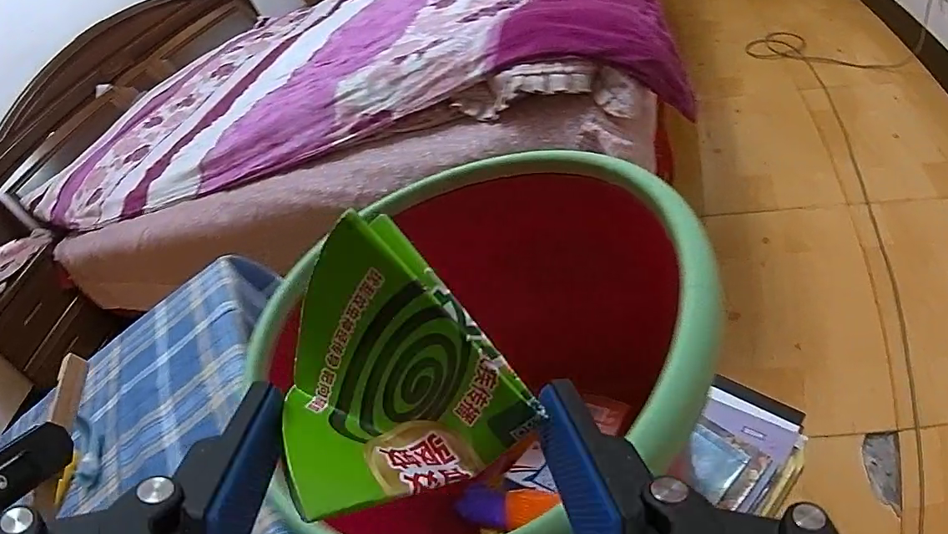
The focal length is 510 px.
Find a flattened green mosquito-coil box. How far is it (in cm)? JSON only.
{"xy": [400, 390], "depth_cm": 12.3}
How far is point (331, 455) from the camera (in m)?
0.11
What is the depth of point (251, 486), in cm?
9.3
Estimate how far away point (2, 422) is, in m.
1.53
